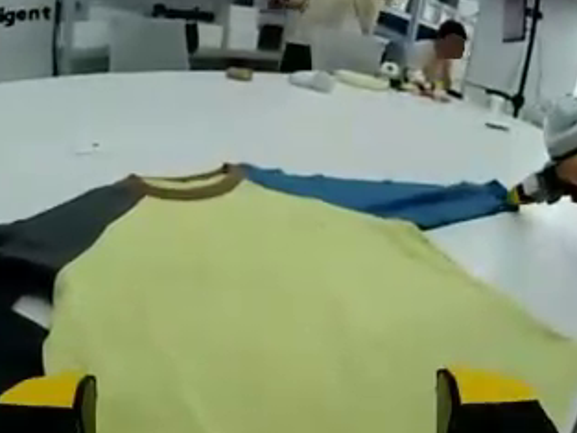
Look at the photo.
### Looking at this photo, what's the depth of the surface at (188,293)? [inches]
10.5 inches

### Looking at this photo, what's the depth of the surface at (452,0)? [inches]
169.4 inches

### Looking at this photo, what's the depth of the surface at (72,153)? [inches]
17.9 inches

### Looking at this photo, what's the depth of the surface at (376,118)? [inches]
36.1 inches

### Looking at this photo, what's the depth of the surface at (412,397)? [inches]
8.6 inches

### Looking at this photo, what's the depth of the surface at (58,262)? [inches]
9.9 inches

